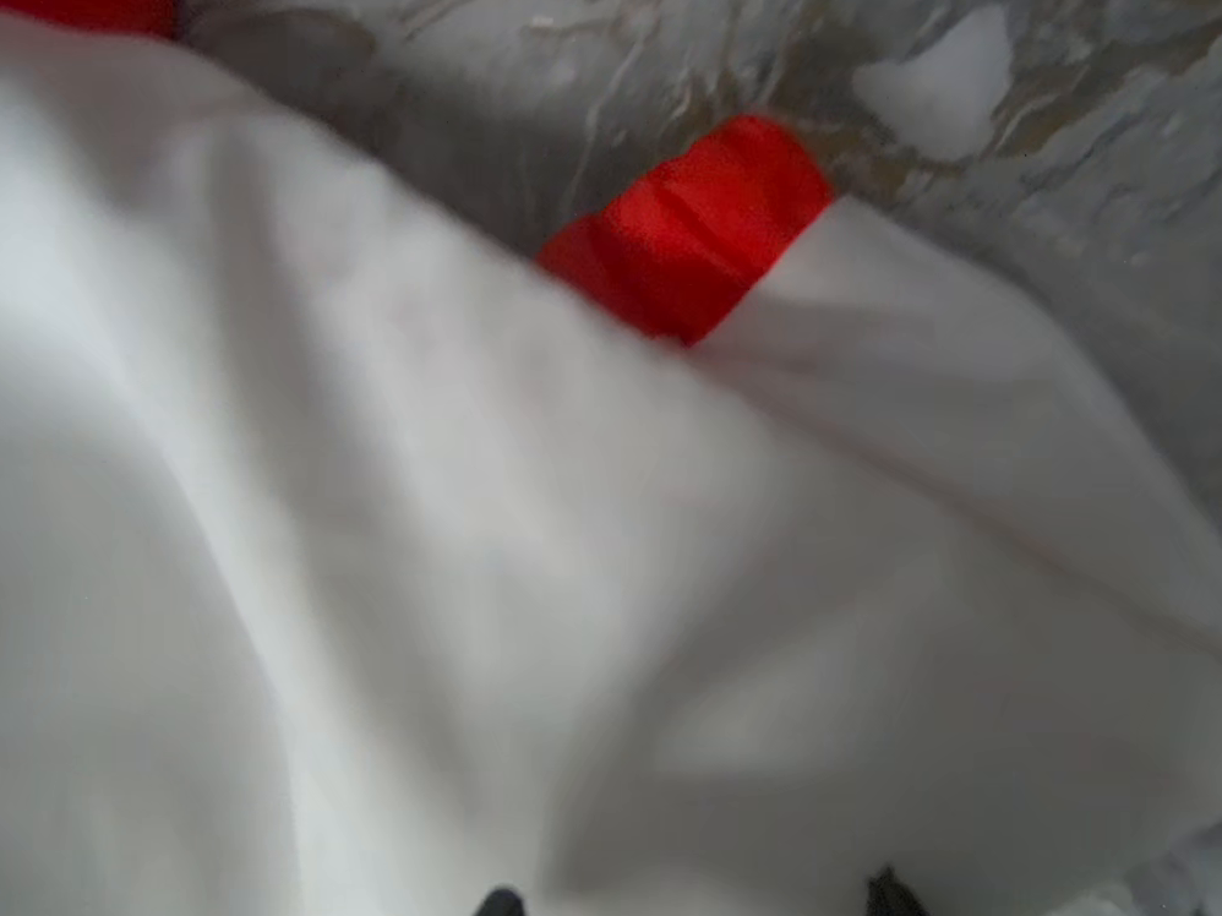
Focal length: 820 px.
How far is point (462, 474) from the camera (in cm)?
11.0
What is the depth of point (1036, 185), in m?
0.110
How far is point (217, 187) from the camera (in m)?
0.114
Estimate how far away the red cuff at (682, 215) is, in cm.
11.0
